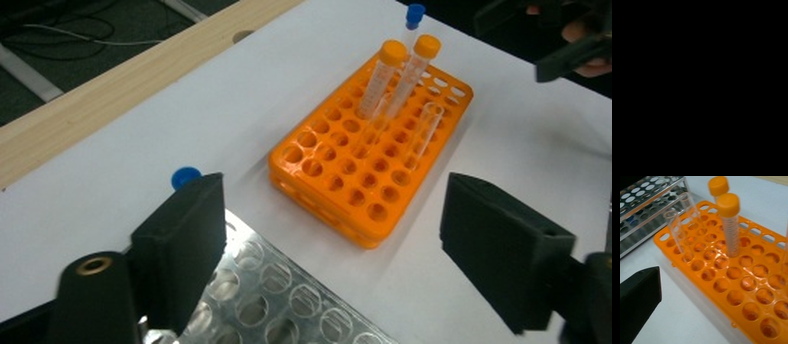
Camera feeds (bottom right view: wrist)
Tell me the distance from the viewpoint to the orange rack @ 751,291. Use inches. About 6.4 in.
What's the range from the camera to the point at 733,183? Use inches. About 15.3 in.
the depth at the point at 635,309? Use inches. About 2.8 in.
